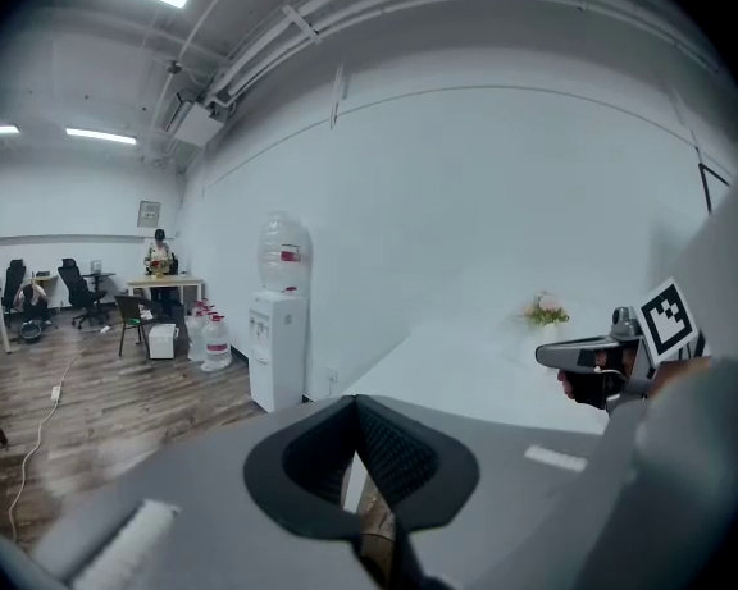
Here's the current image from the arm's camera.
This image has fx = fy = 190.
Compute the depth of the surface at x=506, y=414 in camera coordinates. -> The depth is 37.0 centimetres.
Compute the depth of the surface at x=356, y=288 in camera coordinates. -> The depth is 108.1 centimetres.
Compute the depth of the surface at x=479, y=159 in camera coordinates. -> The depth is 75.6 centimetres.
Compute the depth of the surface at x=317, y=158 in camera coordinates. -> The depth is 118.2 centimetres.
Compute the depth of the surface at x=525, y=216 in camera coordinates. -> The depth is 69.4 centimetres.
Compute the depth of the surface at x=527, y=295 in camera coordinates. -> The depth is 70.9 centimetres.
